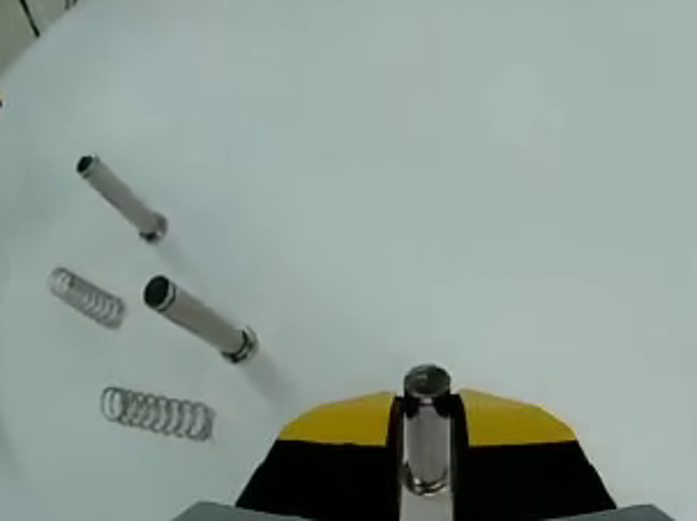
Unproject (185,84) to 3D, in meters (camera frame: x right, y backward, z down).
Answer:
(-0.110, -0.294, -0.111)

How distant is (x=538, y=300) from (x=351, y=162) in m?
0.11

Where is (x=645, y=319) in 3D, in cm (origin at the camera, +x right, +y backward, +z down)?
(10.8, -15.6, 2.6)

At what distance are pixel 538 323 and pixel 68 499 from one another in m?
0.23

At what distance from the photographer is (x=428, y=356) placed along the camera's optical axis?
176 mm

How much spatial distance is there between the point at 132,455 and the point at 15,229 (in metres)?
0.19

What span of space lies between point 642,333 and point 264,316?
148mm

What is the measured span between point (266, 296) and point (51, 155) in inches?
8.94

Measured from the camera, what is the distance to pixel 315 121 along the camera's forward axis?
0.25 m

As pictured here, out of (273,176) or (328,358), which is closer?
(328,358)

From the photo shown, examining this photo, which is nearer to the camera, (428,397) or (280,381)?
(428,397)

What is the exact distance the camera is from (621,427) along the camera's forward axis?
0.469ft

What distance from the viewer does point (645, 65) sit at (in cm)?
20.5

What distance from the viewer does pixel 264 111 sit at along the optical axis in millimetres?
260

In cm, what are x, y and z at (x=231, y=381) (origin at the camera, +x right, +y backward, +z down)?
(-4.8, -19.2, 5.0)

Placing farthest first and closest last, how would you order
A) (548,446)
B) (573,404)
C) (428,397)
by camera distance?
(573,404)
(428,397)
(548,446)

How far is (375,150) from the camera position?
0.23m

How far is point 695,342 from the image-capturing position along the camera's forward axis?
0.14 meters

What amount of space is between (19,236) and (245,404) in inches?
8.38

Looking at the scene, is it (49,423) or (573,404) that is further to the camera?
(49,423)

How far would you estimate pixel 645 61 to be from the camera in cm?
20.7

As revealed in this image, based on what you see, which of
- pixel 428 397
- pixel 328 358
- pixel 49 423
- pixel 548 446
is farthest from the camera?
pixel 49 423

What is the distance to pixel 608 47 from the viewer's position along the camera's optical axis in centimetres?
21.6
